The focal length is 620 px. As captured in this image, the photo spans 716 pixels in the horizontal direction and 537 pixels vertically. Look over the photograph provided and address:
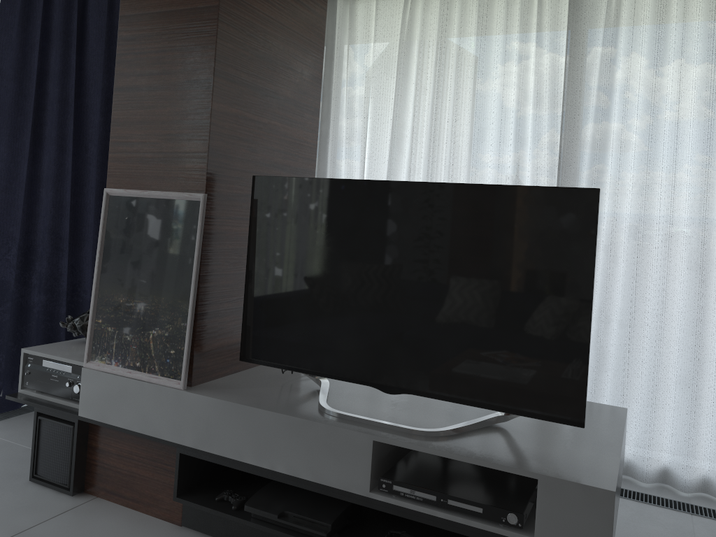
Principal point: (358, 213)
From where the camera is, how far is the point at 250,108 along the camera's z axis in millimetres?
2461

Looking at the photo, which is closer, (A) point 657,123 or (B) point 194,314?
(B) point 194,314

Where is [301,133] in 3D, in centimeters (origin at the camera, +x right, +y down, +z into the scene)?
(-26, -37, 283)

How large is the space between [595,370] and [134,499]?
2137 millimetres

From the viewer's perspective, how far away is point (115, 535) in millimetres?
2137

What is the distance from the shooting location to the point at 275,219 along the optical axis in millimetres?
2287

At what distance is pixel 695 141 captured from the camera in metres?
2.91

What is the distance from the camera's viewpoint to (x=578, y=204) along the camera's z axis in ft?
6.02

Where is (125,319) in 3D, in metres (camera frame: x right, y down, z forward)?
(-0.88, 0.40, 2.34)

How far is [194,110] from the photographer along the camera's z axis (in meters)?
2.28

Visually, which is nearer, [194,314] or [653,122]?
[194,314]

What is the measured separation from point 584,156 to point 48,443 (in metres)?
2.75

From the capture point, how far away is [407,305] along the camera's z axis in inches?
80.7

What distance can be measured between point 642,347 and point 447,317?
4.86ft

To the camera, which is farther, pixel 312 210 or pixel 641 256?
pixel 641 256

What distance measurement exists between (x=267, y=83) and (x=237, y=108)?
0.24m

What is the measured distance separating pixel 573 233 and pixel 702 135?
145 cm

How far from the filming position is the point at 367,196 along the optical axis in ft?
6.99

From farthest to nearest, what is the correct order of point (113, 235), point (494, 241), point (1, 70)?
point (1, 70) > point (113, 235) > point (494, 241)

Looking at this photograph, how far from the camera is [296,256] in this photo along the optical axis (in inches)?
88.3

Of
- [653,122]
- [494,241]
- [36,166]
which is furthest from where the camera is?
[36,166]

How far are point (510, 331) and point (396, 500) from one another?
61 centimetres

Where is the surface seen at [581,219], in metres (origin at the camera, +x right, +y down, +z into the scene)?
(0.66, 0.02, 1.83)
